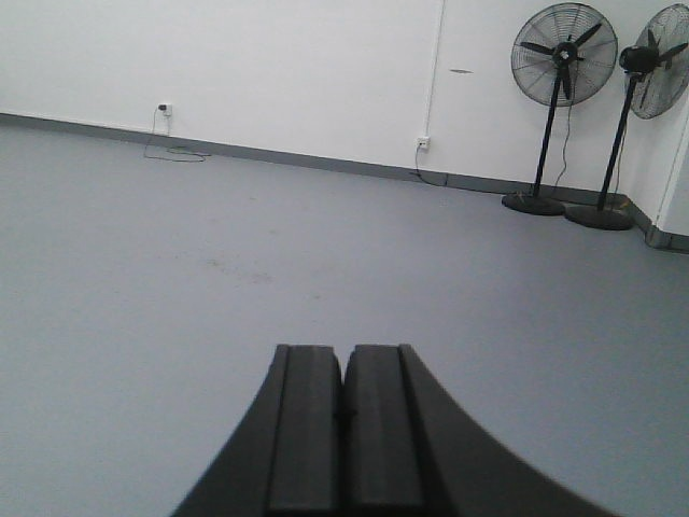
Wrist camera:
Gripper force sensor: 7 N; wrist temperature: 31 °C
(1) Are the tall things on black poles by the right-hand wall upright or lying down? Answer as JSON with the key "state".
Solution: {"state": "upright"}
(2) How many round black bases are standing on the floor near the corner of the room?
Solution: Two
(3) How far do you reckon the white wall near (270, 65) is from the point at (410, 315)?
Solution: around 2.56m
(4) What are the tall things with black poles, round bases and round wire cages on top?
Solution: Pedestal fans
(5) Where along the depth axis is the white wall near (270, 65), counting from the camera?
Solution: around 3.91m
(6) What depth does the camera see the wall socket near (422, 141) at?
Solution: around 3.79m
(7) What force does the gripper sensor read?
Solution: 7 N
